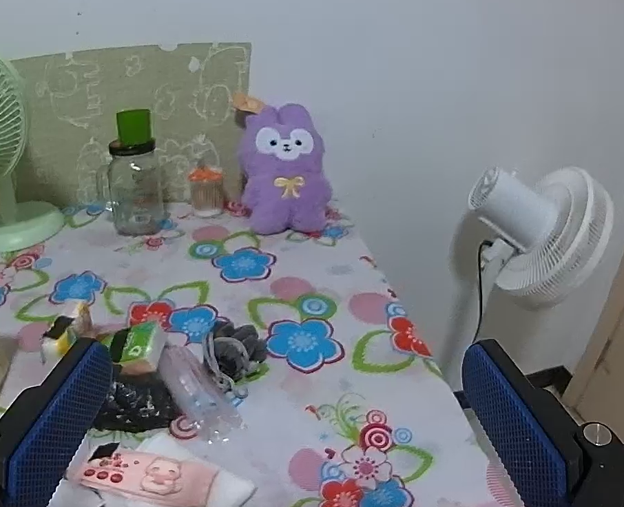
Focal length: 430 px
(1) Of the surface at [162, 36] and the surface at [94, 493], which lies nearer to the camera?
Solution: The surface at [94, 493].
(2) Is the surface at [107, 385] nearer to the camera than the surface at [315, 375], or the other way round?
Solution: The surface at [107, 385].
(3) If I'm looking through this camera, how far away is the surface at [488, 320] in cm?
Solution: Around 105.1 centimeters.
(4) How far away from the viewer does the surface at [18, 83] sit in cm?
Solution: Around 42.4 centimeters.
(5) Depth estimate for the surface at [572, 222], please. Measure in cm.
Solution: Around 63.4 centimeters.
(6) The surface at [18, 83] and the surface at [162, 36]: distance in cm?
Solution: Around 26.6 centimeters.
